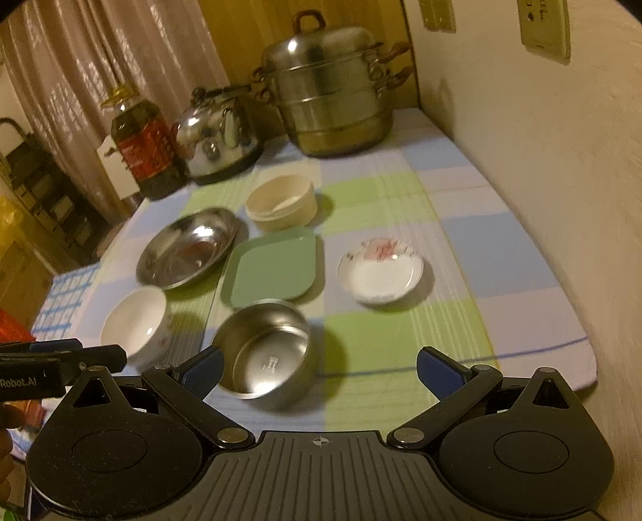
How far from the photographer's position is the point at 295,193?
0.534 meters

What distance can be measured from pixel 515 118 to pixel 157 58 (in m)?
1.828

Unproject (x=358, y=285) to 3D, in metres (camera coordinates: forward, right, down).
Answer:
(0.370, 0.048, 0.010)

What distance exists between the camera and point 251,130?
69.6 centimetres

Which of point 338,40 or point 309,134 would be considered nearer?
point 338,40

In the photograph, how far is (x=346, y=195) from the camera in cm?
51.1

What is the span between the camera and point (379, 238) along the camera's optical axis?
38.5 cm

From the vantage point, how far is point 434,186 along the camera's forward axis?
18.43 inches

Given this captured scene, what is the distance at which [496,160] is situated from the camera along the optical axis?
0.409m

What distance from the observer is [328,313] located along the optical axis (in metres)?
0.353

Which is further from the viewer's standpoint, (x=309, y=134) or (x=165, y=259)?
(x=309, y=134)

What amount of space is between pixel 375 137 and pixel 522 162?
0.339m

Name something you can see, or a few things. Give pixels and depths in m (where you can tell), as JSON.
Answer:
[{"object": "small steel bowl", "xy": [265, 349], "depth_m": 0.337}, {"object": "green square plate", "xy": [273, 269], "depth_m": 0.426}, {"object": "cream bowl", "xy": [281, 202]}, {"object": "white bowl", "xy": [137, 321], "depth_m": 0.387}, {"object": "steel plate", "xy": [187, 247], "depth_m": 0.535}, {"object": "small flowered white dish", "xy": [381, 271], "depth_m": 0.376}]

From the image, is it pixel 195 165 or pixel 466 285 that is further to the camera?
pixel 195 165

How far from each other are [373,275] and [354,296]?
0.147ft

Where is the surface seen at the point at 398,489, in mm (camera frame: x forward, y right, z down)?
(41, 14, 37)

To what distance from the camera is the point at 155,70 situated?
4.074 ft

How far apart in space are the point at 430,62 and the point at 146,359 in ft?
2.646
